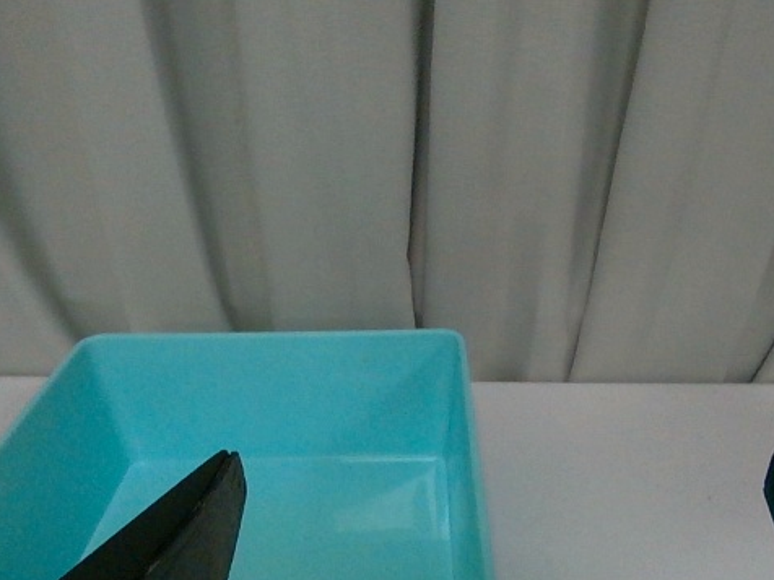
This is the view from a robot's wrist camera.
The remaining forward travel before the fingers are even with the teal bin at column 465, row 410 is 7.5 inches.
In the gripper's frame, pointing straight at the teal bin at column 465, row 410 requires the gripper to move down.
